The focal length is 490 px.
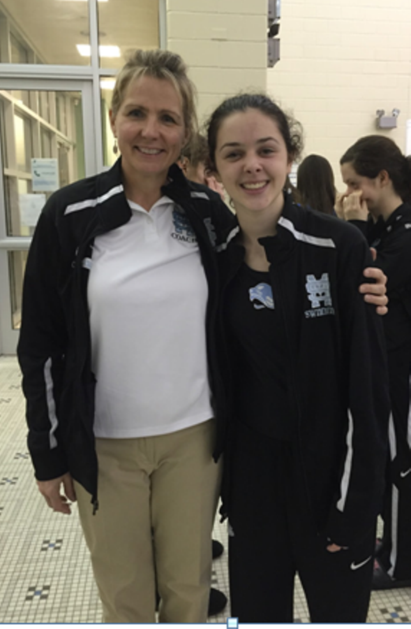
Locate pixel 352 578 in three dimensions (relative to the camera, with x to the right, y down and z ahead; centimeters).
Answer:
(35, 63, 118)

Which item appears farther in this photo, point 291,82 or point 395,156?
point 291,82

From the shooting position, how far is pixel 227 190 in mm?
1247

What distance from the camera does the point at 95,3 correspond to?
401 cm

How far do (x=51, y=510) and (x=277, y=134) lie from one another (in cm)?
200

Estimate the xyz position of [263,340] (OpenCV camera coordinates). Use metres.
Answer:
(0.14, 0.06, 1.17)

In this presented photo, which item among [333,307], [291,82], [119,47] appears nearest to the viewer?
[333,307]

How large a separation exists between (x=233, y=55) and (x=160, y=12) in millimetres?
702

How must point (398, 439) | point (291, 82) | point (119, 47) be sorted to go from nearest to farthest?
point (398, 439) → point (119, 47) → point (291, 82)

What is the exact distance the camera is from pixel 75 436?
1162 millimetres

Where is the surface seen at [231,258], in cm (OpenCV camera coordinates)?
(6, -14, 123)

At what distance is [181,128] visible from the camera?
1.24 metres

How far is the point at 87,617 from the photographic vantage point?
5.58 feet

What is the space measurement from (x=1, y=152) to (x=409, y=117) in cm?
490

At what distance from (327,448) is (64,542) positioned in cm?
145

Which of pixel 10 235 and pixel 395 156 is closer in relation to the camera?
pixel 395 156

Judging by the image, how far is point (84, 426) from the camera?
3.73 ft

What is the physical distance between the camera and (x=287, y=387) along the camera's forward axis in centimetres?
116

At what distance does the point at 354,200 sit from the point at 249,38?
99.5 inches

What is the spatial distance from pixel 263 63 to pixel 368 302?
128 inches

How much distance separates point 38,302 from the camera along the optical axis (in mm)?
1184

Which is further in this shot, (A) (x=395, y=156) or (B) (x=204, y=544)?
(A) (x=395, y=156)

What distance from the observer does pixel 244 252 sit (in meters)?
1.22
